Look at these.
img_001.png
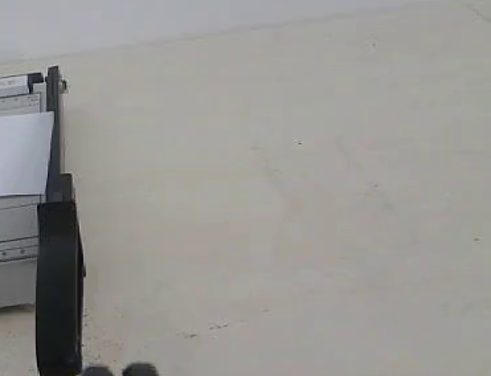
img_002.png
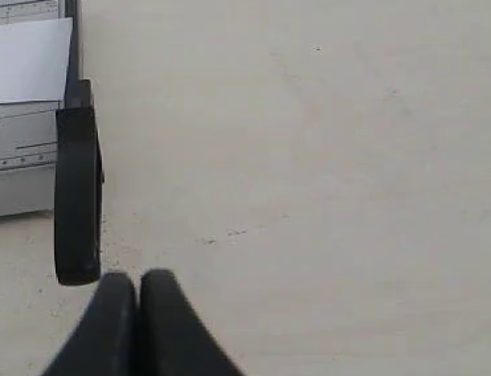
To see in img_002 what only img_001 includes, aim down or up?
up
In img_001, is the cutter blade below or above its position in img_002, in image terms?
below
